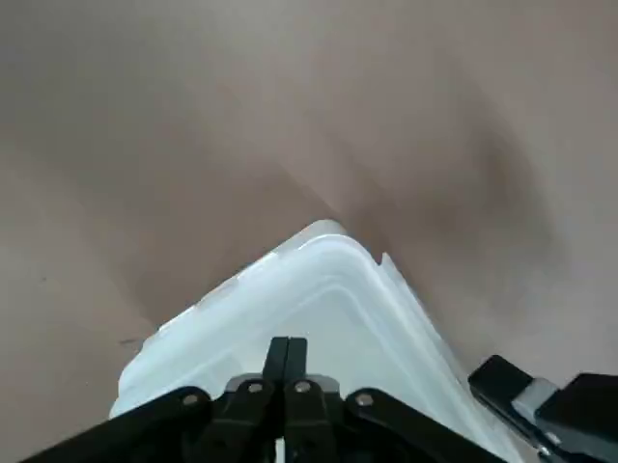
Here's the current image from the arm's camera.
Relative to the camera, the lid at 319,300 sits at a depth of 6.4in.
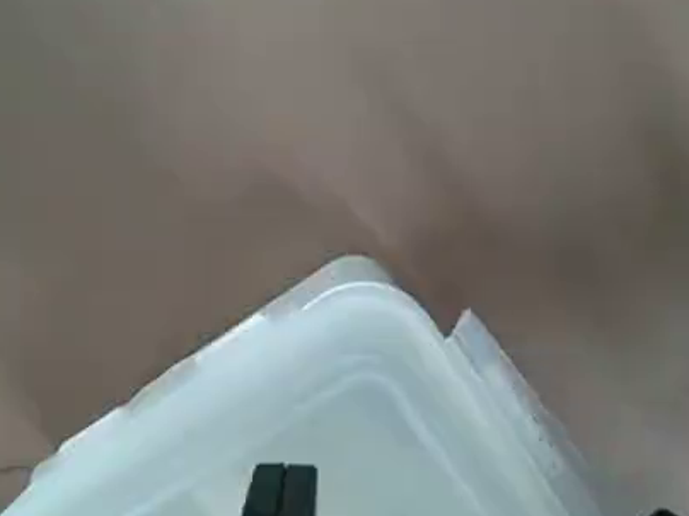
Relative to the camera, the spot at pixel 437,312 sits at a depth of 11.3in.
